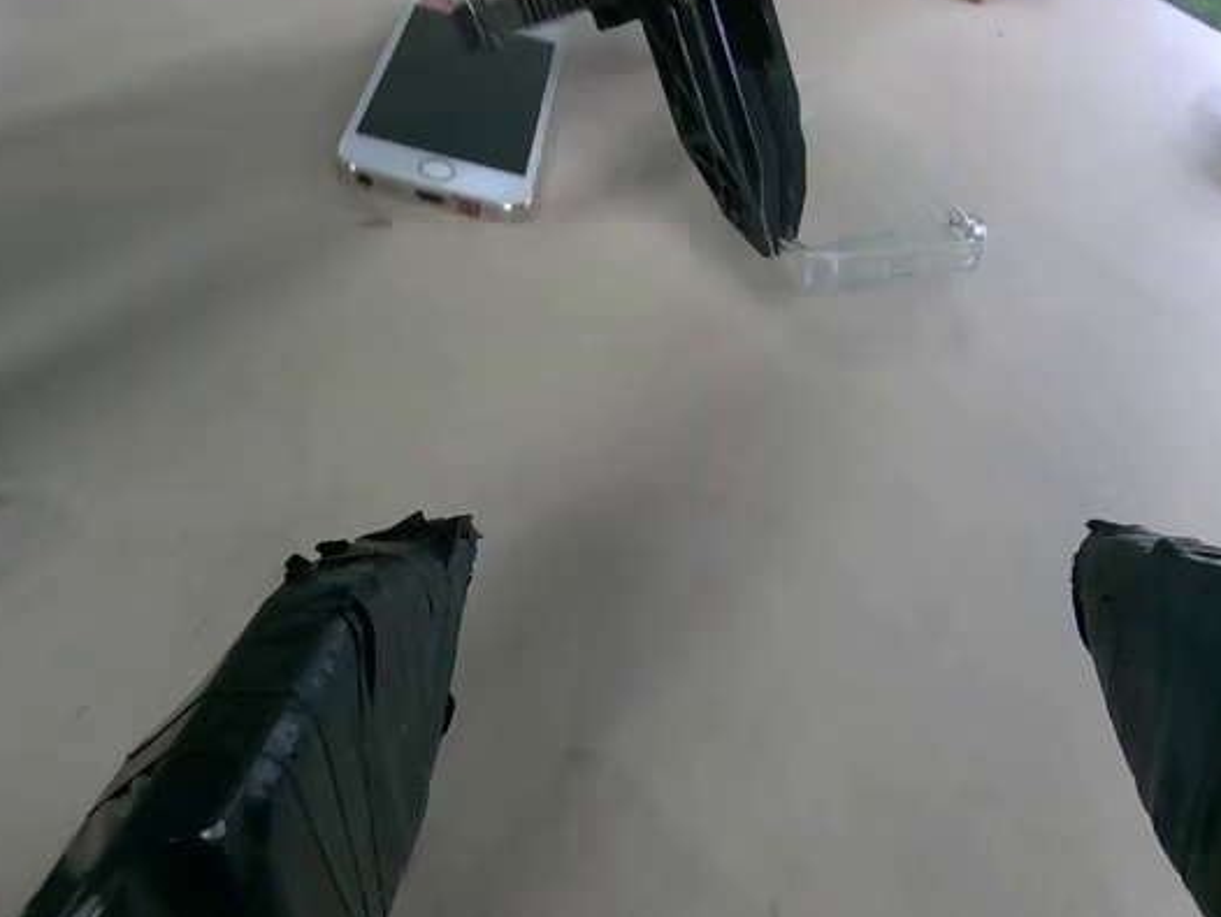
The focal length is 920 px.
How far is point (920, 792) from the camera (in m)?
0.176
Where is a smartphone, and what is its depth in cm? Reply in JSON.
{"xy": [453, 98], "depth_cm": 27.3}
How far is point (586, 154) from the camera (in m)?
0.278
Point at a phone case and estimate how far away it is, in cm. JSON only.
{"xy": [887, 251], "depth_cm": 28.4}
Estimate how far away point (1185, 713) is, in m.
0.079
